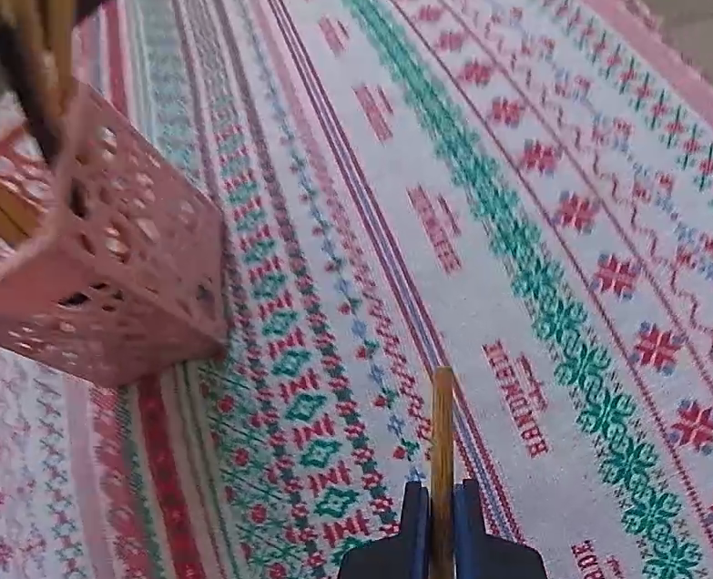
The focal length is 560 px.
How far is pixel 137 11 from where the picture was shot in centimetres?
37.1

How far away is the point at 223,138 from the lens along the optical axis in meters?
0.272

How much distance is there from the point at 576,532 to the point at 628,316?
0.071 metres

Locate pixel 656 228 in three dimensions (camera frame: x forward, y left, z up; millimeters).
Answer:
(174, -102, 24)

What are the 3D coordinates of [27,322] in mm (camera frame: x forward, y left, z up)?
(178, 120, -8)

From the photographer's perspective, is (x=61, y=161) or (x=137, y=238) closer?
(x=61, y=161)

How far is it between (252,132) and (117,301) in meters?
0.120

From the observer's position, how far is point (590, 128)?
200 mm

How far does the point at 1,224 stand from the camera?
18.8 centimetres

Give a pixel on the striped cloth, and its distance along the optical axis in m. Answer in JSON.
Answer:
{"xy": [635, 309], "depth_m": 0.165}

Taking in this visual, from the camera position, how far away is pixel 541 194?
195 millimetres

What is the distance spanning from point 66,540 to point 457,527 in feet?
0.675

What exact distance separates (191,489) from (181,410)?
32 millimetres

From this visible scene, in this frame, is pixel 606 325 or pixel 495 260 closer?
pixel 606 325

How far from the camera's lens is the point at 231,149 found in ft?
0.873

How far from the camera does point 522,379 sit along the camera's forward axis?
170mm

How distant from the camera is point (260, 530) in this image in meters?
0.181
